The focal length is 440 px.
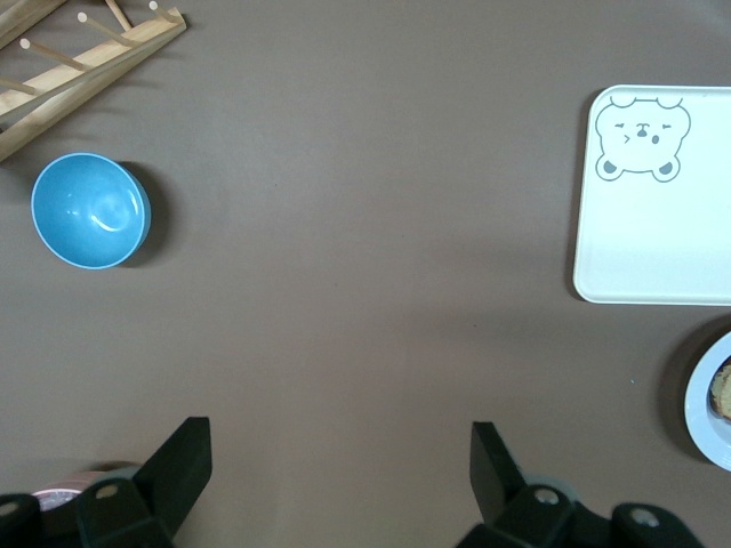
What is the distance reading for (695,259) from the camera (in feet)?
1.854

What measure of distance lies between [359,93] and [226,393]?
43.0cm

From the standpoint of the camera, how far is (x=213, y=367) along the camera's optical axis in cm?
59.9

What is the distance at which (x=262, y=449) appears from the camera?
617 mm

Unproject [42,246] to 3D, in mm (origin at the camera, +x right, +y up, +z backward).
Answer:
(-428, 43, -576)

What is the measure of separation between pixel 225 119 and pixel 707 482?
0.814 metres

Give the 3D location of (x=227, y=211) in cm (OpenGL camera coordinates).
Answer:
(-18.1, 8.6, -56.5)

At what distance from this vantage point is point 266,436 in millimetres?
614

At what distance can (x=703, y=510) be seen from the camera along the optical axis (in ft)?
2.041

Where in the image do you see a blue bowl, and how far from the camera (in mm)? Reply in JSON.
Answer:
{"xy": [90, 211], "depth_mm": 550}

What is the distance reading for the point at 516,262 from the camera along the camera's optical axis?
1.873 ft

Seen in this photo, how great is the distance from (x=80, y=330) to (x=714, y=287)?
2.760 feet

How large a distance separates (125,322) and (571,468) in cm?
64.5

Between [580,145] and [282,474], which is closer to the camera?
[580,145]

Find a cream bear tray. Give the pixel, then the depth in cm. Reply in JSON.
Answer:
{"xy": [652, 227], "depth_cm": 55.9}

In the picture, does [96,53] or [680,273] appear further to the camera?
[680,273]

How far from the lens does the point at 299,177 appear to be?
21.94 inches

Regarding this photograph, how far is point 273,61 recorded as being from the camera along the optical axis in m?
0.536

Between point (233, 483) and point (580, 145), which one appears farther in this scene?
point (233, 483)

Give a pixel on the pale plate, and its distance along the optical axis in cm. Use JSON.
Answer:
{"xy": [705, 416], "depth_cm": 57.2}
